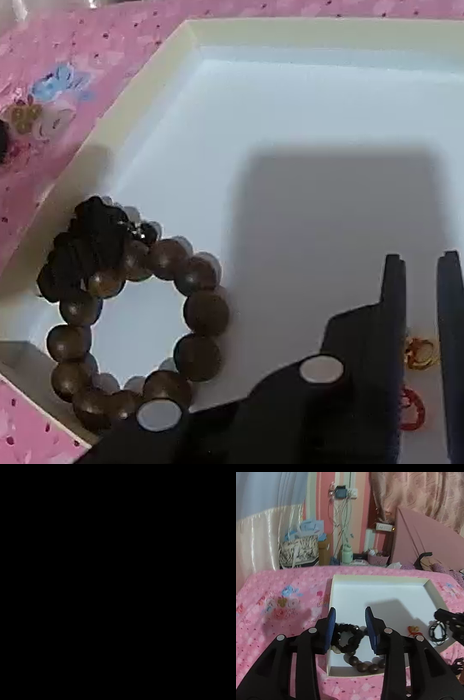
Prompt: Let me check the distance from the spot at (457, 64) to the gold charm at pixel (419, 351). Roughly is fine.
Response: Roughly 152 mm in a straight line.

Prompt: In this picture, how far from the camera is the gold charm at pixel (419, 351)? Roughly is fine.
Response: 181 mm or so.

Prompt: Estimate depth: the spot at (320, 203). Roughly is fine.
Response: Maybe 237 mm.

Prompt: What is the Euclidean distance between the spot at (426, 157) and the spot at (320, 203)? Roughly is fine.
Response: The distance is about 53 mm.

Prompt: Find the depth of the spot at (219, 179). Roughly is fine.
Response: 273 mm from the camera.

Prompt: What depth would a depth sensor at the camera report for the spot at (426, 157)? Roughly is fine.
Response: It's roughly 226 mm from the lens.

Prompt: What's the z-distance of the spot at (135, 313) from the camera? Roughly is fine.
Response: 246 mm from the camera.

